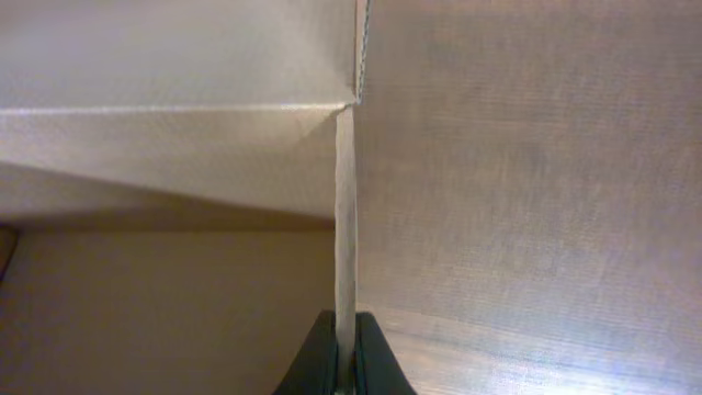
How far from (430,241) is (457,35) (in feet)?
0.535

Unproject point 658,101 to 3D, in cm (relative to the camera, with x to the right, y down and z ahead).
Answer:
(22.1, -6.7, 25.0)

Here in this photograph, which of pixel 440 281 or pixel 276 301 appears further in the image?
pixel 440 281

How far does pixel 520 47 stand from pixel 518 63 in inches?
0.49

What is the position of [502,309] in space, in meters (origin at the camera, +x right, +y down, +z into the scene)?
(0.110, 0.081, 0.251)

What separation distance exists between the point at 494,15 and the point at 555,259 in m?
0.190

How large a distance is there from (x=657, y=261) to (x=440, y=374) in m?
0.167

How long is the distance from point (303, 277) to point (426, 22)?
224 millimetres

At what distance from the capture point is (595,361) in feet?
0.781

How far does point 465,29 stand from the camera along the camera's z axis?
279 mm

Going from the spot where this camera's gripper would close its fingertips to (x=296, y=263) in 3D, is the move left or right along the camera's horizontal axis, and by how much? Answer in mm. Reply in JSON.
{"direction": "left", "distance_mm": 27}

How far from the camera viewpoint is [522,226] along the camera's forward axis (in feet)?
0.838

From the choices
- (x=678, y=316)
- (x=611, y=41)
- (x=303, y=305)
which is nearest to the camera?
(x=303, y=305)

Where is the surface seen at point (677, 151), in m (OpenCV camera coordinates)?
(0.229, -0.031, 0.245)

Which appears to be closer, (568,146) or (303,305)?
(303,305)

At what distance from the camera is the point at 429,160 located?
0.891ft

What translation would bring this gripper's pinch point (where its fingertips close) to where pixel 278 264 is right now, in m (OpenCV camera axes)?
(-0.036, 0.001, 0.092)

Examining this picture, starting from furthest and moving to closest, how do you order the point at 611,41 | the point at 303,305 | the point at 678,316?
the point at 611,41 > the point at 678,316 > the point at 303,305

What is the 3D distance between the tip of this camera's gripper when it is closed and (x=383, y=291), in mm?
177

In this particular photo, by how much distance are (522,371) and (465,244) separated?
0.094 metres

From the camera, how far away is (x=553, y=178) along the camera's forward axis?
25.6 centimetres

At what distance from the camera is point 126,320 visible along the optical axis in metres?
0.183

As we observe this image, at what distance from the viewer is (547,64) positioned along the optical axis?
26.5cm

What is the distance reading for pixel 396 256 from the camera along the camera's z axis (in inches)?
10.52

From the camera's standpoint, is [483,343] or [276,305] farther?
[483,343]

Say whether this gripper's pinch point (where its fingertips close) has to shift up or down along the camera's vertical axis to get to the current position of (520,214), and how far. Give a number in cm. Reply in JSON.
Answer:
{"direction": "up", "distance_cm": 2.2}

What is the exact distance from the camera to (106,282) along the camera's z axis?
0.189 meters
